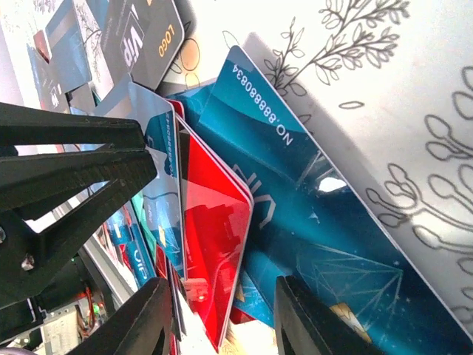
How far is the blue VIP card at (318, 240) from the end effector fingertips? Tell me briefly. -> From the fingertips, the distance to the blue VIP card at (318, 240) comes to 33 mm.
